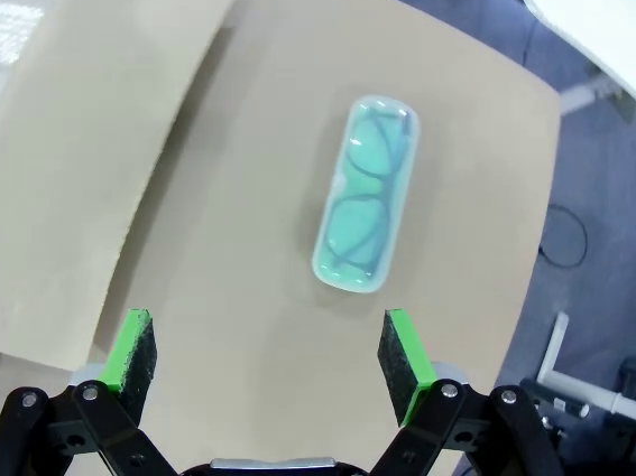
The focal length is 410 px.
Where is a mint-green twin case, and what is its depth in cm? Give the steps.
Pixel: (357, 240)
Edge pixels: (331, 185), (404, 203)
Span in pixels = sqrt((404 - 331)^2 + (203 - 185)^2) = 75 px
Real span: about 6.1 cm
Depth = focal length * real span / span in pixels = 410 * 6.1 / 75 = 33.3 cm
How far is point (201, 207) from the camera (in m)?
0.323
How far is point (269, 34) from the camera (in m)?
0.343
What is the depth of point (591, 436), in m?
1.146
